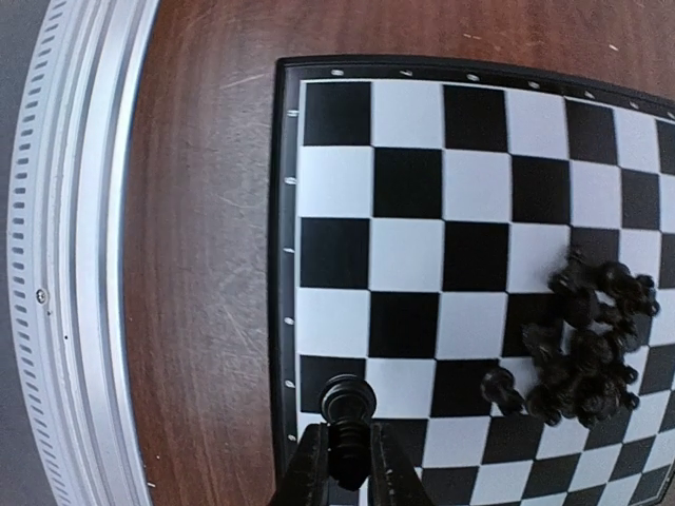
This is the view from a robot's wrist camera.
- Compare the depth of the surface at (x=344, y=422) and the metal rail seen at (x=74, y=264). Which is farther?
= metal rail seen at (x=74, y=264)
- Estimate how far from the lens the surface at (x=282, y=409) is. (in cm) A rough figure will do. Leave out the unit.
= 16
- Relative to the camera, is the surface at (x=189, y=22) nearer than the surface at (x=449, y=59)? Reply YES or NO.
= NO.
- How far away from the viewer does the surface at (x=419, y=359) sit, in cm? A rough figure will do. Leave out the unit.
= 16
